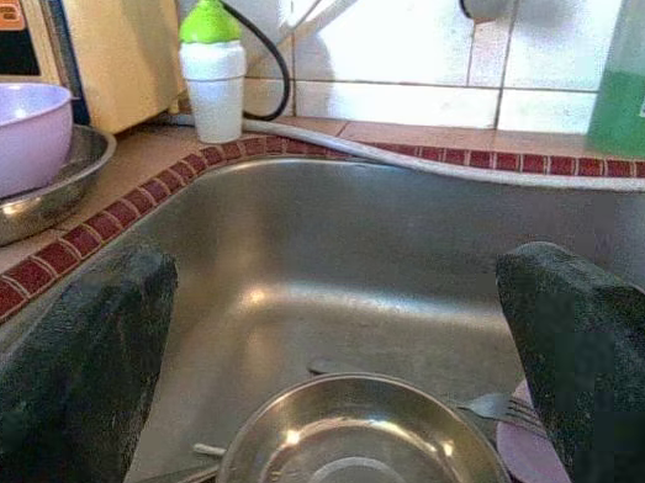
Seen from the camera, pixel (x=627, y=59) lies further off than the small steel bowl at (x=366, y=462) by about 6.3 centimeters.
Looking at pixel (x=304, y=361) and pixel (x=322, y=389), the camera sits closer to pixel (x=322, y=389).
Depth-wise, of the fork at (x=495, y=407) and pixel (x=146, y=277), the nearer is pixel (x=146, y=277).
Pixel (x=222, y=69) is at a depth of 39.0 centimeters.
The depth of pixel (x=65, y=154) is 30.8 centimeters.
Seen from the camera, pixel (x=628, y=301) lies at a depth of 7.4 centimeters.
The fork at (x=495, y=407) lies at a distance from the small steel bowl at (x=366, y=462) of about 10.5 centimeters.
